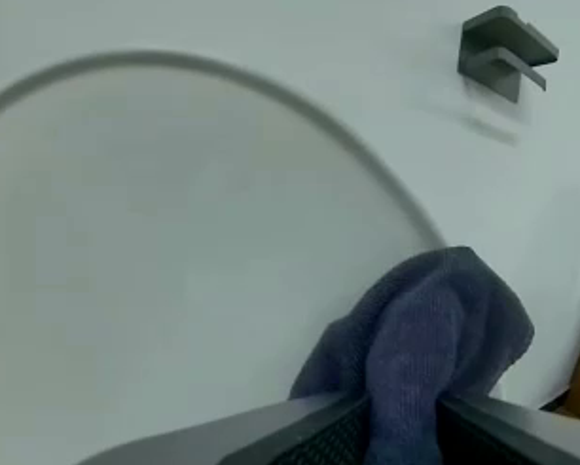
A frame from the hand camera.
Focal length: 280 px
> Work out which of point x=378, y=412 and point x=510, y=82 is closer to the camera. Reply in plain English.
Closer: point x=378, y=412
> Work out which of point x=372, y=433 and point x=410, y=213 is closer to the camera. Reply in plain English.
Closer: point x=372, y=433
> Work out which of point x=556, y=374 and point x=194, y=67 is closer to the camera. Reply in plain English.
Closer: point x=194, y=67
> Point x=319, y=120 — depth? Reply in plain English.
The camera is 366 mm from point x=319, y=120.
